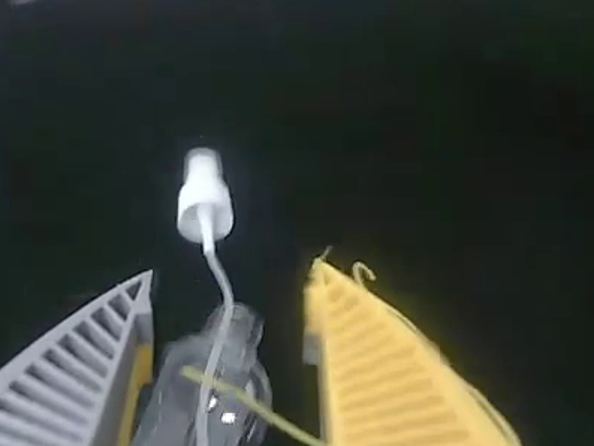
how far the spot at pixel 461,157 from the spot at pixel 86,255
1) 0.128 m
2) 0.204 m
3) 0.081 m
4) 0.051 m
2
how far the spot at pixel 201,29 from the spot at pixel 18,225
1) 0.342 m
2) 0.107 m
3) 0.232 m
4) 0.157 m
3
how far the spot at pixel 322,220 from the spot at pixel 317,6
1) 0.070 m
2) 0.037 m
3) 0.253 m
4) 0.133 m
3
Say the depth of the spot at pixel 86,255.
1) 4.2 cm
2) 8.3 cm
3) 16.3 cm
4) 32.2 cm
4
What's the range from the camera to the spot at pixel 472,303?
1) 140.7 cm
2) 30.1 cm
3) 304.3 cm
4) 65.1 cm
2
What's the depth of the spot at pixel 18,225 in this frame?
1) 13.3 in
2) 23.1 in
1
